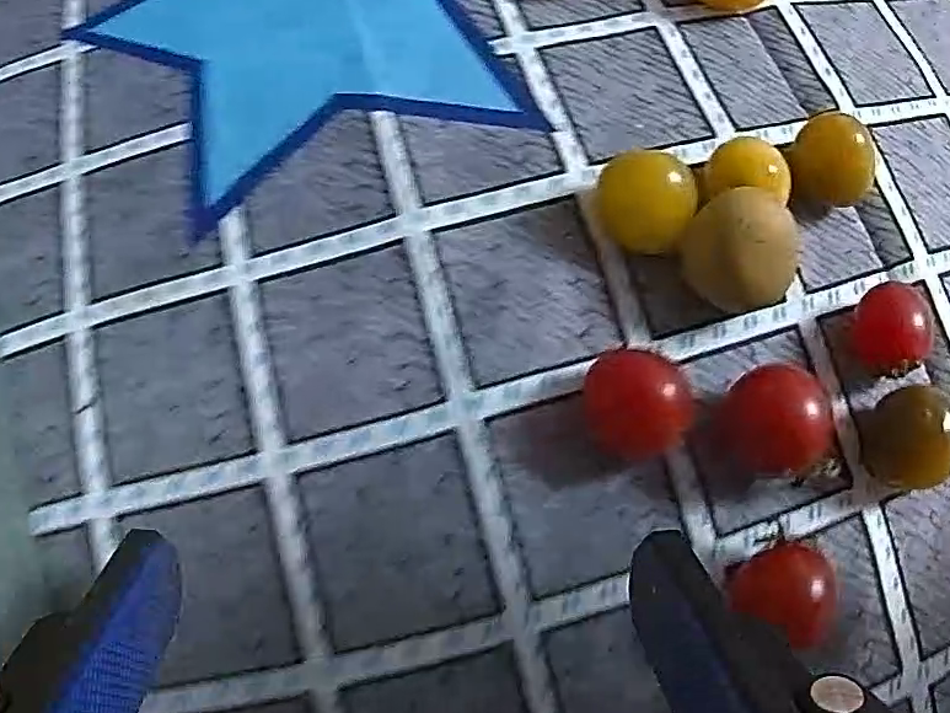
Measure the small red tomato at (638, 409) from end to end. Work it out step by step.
Real size ≈ 2.0 cm
Endpoints: (638, 349), (638, 459)
Apparent size = 459 - 349 = 110 px
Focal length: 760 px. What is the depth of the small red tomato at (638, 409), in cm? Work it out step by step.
Distance = focal length · real size / apparent size = 760 · 2.0 / 110 = 13.8 cm
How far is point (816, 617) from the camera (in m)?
0.117
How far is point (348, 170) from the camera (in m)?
0.170
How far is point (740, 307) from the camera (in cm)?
14.2
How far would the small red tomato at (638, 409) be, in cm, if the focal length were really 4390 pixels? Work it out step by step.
Distance = focal length · real size / apparent size = 4390 · 2.0 / 110 = 79.8 cm
